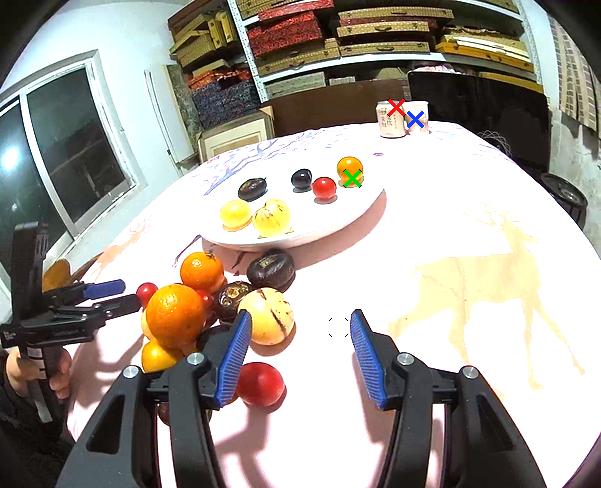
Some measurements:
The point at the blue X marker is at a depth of 42.7 cm.
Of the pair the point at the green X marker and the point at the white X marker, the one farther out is the point at the green X marker.
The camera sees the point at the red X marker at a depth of 42.0 cm.
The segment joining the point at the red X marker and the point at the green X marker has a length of 31.2 cm.
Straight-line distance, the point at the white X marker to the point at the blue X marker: 52.1 cm.
